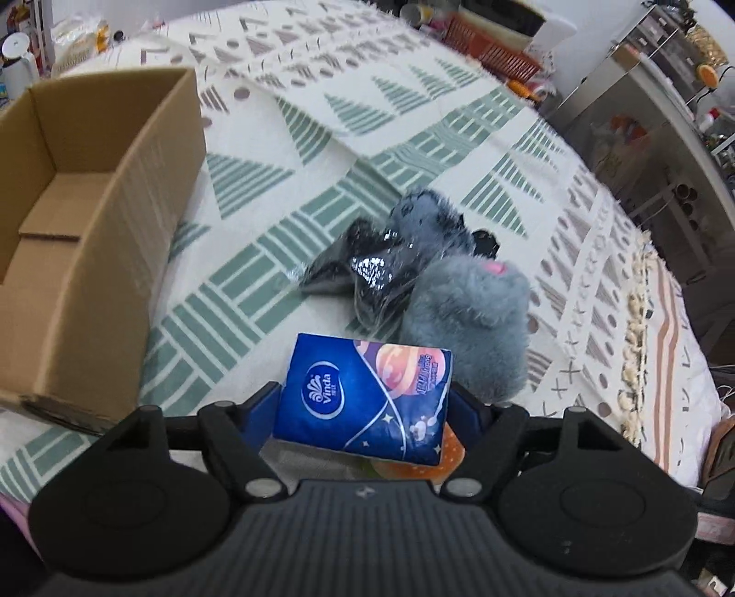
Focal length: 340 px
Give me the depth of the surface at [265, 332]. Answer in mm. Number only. 191
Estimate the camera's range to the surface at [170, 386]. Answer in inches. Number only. 6.3
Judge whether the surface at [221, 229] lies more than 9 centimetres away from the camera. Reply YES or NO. YES.
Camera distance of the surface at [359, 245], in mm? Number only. 195
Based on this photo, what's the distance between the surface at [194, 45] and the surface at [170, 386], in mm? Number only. 392
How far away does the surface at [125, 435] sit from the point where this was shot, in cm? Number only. 7.1
